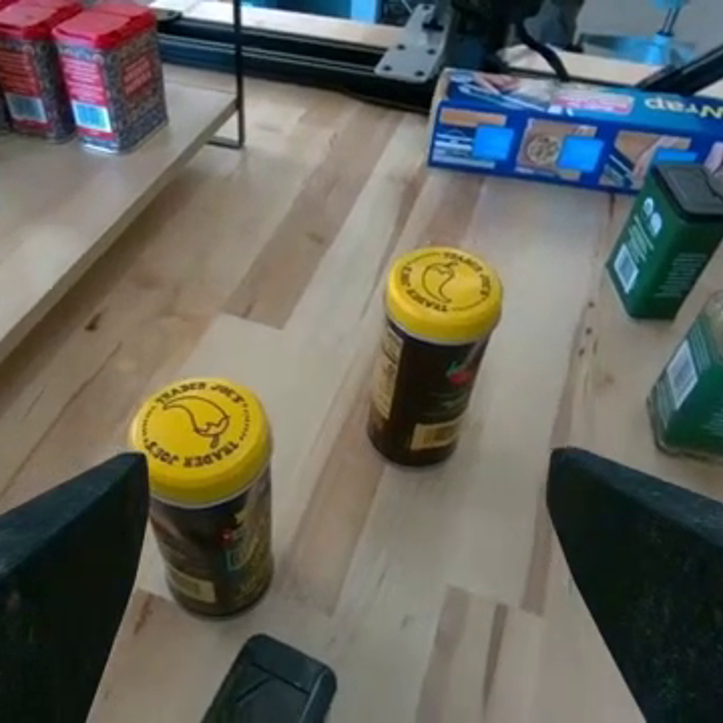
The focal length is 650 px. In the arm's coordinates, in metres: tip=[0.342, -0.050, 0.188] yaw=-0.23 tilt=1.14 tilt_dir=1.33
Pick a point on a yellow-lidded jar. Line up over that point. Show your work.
Yellow-lidded jar: pixel (199, 428)
Where the gripper would land: (310, 706)
Gap right in the picture ≈ -0.037 m
Gap up in the picture ≈ 0.078 m
Picture right, in the arm's axes = (cos(yaw), sin(yaw)) = (cos(-0.23), sin(-0.23)) = (0.974, -0.228)
Picture up, in the arm's axes = (-sin(yaw), cos(yaw)) = (0.228, 0.974)
Move = gap right × picture right + gap up × picture up = -0.037 × (0.974, -0.228) + 0.078 × (0.228, 0.974) = (-0.018, 0.084) m
Target = tip + move = (0.342, -0.050) + (-0.018, 0.084) = (0.324, 0.034) m
Length of the move = √((-0.018)² + 0.084²) = 0.086 m
Lined up before the move (within 0.02 m)? 0.086 ≥ 0.02, so no
